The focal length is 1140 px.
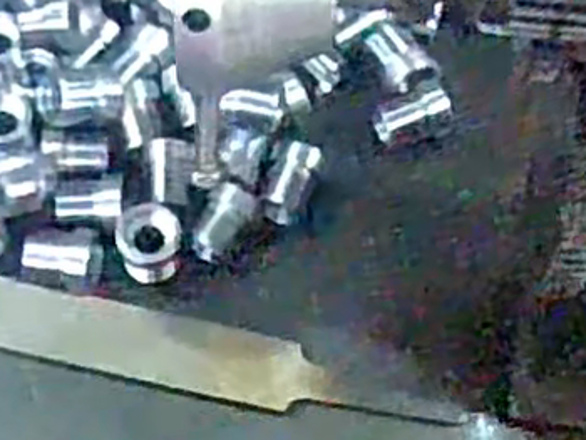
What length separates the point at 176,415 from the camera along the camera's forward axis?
0.36m

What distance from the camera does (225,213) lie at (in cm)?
37.2

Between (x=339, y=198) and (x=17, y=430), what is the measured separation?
0.13 metres

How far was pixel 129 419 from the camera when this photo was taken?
35.8cm

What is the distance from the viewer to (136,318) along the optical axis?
1.207ft

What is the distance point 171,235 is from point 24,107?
0.227 ft

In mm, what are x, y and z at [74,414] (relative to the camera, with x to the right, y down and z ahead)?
(-70, 62, 359)

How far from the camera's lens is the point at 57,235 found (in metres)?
0.36

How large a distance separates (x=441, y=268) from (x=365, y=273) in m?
0.03

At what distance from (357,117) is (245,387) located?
0.10 m

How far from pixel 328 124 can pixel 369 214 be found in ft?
0.11

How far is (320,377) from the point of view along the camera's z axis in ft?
1.18

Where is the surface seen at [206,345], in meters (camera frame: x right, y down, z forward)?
(-0.028, 0.041, 0.365)

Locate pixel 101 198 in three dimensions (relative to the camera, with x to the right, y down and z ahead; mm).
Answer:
(-63, -7, 372)

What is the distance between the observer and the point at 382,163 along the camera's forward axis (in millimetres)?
389

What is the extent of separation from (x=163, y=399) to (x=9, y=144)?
10.1cm

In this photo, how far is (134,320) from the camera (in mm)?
368

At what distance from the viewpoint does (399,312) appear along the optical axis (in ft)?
1.24
